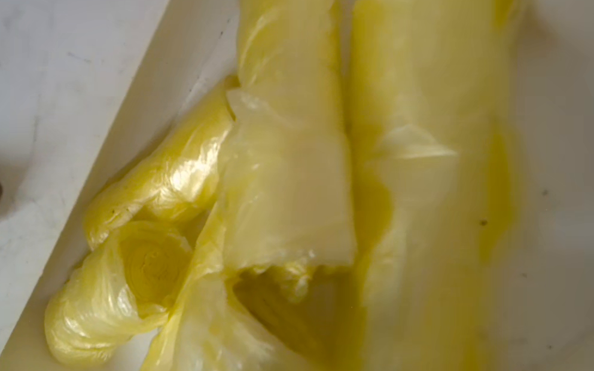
- point <403, 53> distance from lens: 10.3 cm
- point-to-point distance point <396, 171>–point <532, 46>: 4.8 cm
- point <468, 184> distance from lens: 10.1 cm
- depth to point <532, 46>: 11.9 cm
- point <365, 277>–point <408, 9> distance: 5.8 cm
- point <408, 9> camera distance: 10.4 cm
- range to point <365, 277>: 9.9 cm
- point <396, 171> range from camera: 10.2 cm
